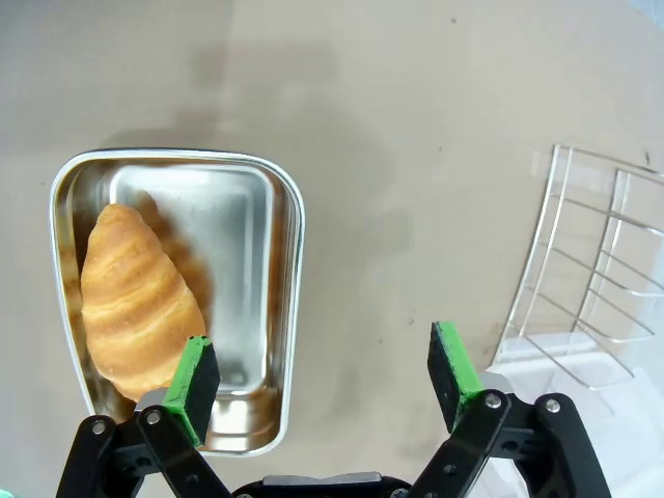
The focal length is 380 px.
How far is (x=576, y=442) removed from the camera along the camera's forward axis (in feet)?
0.24

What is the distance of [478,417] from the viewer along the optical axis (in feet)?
0.28

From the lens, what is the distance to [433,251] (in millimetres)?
245

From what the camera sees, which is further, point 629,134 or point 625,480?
point 629,134

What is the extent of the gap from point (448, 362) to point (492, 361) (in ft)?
0.68

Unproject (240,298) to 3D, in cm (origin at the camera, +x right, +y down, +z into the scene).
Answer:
(-6.0, 2.7, 22.9)

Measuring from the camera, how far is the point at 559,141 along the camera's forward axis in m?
0.24

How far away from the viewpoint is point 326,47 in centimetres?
19.3

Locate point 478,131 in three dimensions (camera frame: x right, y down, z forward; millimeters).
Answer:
(94, -81, 226)

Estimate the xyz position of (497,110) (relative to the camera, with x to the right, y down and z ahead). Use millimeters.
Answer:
(108, -97, 225)

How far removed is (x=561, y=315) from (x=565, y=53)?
0.22m

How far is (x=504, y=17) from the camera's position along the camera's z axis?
0.20 metres

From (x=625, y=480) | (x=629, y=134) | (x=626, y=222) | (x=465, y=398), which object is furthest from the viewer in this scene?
(x=626, y=222)

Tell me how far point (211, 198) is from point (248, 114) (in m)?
0.05

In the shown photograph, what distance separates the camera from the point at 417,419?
29.0 cm

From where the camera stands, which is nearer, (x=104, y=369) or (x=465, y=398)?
(x=465, y=398)

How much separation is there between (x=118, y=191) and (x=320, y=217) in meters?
0.12

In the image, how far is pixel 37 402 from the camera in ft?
0.73

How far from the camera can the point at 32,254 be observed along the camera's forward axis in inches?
7.59

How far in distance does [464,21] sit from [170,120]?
19.2 centimetres

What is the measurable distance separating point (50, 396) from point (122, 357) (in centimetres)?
14.9

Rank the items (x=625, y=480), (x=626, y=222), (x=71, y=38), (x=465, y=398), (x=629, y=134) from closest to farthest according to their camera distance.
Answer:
(x=465, y=398), (x=71, y=38), (x=625, y=480), (x=629, y=134), (x=626, y=222)

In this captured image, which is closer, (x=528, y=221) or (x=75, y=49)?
(x=75, y=49)
